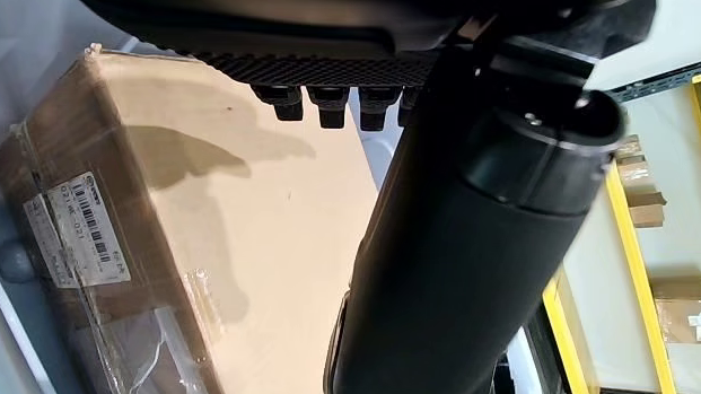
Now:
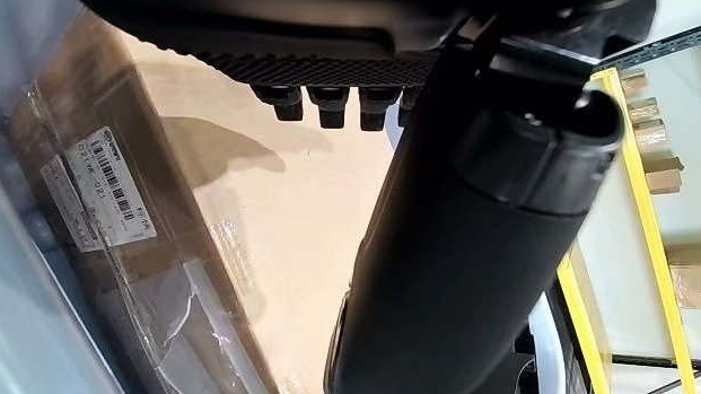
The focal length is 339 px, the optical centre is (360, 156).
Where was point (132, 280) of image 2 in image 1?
[104, 321]
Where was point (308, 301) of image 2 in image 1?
[278, 349]
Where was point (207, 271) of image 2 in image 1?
[177, 319]
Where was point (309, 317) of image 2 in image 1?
[278, 365]
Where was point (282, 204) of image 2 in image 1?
[257, 250]
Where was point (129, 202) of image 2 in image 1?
[106, 245]
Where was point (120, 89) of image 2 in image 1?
[104, 138]
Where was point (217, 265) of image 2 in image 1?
[187, 314]
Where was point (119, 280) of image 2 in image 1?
[91, 320]
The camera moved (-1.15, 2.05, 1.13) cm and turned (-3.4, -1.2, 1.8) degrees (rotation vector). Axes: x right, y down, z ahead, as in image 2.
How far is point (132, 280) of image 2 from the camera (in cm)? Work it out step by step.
In image 1: (104, 321)
Lens distortion: small
Without the rotation = (104, 321) rotated by (3.4, 1.2, -1.8) degrees = (126, 302)
Shift in y = 302 − 280 = 22 px
Pixels from centre = 302 − 156 = 146 px
Depth = (focal length × move down − pixels from centre × move ahead) / shift = (339 × 2.05 − 146 × 1.13) / 22 = (694.95 − 164.98) / 22 = 529.97 / 22 = 24.1 cm
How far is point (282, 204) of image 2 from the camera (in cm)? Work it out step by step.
In image 1: (257, 250)
Lens distortion: small
Without the rotation = (257, 250) rotated by (3.4, 1.2, -1.8) degrees = (269, 231)
Shift in y = 231 − 204 = 27 px
Pixels from centre = 231 − 156 = 75 px
Depth = (focal length × move down − pixels from centre × move ahead) / shift = (339 × 2.05 − 75 × 1.13) / 27 = (694.95 − 84.75) / 27 = 610.2 / 27 = 22.6 cm
